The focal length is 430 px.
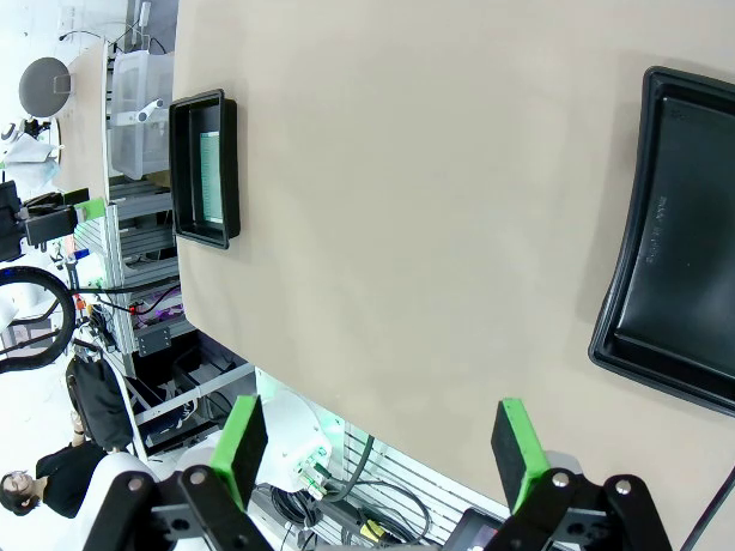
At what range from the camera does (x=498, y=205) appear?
0.301m

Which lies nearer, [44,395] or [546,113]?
[546,113]

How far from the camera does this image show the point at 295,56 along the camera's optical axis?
39.1 centimetres

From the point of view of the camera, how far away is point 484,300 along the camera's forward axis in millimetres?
327

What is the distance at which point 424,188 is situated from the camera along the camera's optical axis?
338mm

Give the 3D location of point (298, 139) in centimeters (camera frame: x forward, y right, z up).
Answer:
(41.5, -7.0, 13.8)

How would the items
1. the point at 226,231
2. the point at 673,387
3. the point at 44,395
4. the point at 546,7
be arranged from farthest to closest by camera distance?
the point at 44,395
the point at 226,231
the point at 546,7
the point at 673,387

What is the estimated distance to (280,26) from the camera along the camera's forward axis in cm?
39.4

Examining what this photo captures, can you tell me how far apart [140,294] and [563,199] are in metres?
1.889

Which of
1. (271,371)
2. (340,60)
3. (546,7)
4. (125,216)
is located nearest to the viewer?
(546,7)

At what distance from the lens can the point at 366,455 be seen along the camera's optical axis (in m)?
0.614

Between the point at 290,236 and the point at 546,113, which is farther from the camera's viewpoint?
the point at 290,236

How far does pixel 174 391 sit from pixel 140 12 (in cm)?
263.5

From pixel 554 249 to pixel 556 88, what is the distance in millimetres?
113

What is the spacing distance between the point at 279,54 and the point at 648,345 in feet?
1.409

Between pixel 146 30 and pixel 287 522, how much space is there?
9.991 feet

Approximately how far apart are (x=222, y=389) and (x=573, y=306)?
8.363 ft

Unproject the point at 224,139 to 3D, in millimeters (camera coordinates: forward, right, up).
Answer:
(453, -163, 155)

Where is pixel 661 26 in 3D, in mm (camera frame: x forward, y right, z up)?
(191, 185, 159)

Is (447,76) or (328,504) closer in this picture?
(447,76)

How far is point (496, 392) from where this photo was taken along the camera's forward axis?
338 millimetres

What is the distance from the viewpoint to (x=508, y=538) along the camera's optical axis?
0.070 meters

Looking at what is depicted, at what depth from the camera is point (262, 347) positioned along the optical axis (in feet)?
1.791
